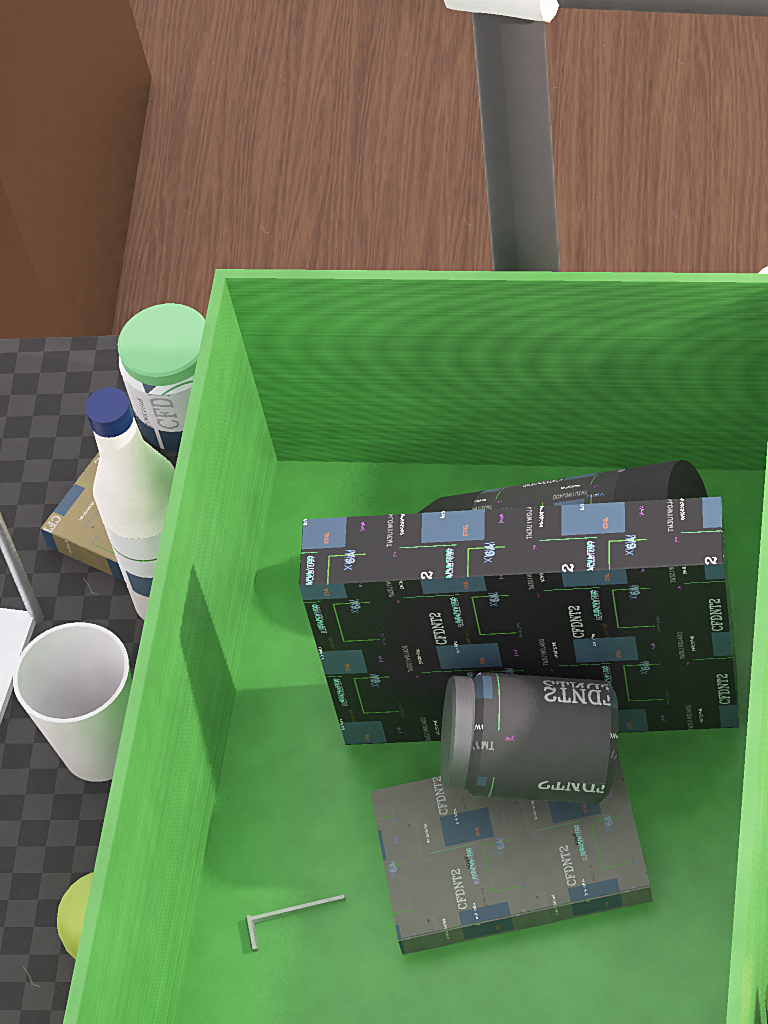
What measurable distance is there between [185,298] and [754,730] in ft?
5.97

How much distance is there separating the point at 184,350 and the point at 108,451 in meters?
0.20

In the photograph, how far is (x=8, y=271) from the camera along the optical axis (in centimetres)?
328.3

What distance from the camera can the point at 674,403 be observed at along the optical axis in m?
2.23

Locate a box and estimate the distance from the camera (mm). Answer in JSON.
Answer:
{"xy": [523, 610], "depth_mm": 2049}

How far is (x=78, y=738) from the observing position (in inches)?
84.57

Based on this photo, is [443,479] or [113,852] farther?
[443,479]

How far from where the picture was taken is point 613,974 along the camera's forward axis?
206.5 centimetres

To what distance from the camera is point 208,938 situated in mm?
2124

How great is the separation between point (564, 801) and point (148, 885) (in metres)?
0.29

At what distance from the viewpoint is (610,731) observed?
2.06 m

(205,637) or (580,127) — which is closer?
(205,637)

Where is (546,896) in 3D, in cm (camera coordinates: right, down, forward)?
(10.8, 25.6, 208.2)

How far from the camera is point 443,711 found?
6.961ft

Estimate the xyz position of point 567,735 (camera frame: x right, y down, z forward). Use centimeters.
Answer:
(12.1, 14.7, 205.5)

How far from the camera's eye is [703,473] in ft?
7.51

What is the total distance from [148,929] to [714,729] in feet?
1.40

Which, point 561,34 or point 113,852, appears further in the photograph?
point 561,34

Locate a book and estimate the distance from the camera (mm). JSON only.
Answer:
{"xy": [502, 861], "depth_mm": 2102}
